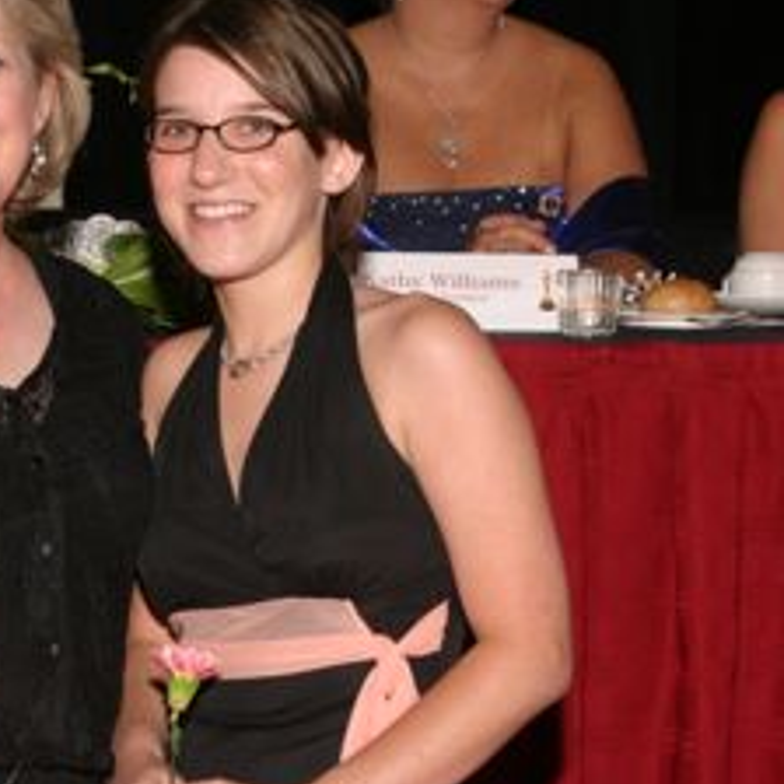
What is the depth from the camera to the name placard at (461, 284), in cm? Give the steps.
Opposite edges: (358, 266), (574, 270)
Physical span across the view ~ 26.4 cm
Span in the image = sqrt((574 - 358)**2 + (270 - 266)**2) = 216 px
Focal length ~ 3080 px
Depth = focal length * physical span / span in the image = 3080 * 26.4 / 216 = 376.4 cm
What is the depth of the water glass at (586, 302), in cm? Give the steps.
Opposite edges: (590, 266), (590, 338)
Physical span across the view ~ 8.7 cm
Span in the image = 338 - 266 = 72 px
Depth = focal length * physical span / span in the image = 3080 * 8.7 / 72 = 372.2 cm
